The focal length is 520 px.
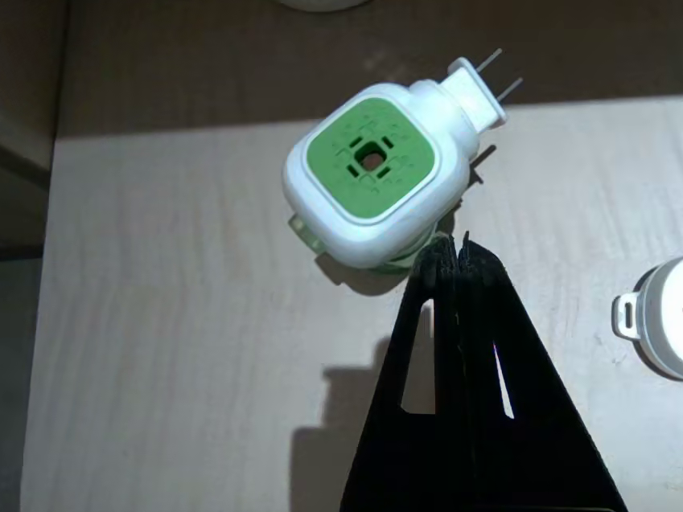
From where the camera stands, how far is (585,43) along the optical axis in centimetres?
25.2

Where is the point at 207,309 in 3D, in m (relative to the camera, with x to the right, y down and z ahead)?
(-0.062, 0.025, 0.255)

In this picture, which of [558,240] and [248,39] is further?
[248,39]

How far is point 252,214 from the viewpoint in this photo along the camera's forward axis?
0.861 ft

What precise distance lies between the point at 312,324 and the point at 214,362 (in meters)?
0.05

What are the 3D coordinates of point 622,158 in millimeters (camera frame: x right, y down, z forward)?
(133, -47, 235)

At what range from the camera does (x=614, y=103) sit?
0.24 m

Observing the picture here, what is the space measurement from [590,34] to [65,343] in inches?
11.75

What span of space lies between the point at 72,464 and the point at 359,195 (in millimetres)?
189

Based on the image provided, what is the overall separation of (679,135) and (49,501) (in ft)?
1.10

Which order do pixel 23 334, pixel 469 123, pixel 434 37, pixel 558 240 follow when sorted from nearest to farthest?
1. pixel 469 123
2. pixel 558 240
3. pixel 434 37
4. pixel 23 334

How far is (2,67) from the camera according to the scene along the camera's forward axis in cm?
26.3

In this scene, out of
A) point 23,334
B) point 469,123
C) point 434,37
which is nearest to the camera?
point 469,123

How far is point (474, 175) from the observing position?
0.808 feet

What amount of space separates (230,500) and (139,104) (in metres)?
0.20

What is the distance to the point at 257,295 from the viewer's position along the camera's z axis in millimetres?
252

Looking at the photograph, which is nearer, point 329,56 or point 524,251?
point 524,251

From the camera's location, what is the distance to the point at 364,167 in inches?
6.97

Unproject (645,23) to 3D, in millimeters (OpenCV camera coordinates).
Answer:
(153, -118, 249)

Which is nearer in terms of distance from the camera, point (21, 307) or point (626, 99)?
point (626, 99)

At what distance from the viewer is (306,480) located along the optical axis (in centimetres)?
22.8

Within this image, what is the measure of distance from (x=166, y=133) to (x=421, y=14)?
144 millimetres

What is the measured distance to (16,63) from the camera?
0.27 metres
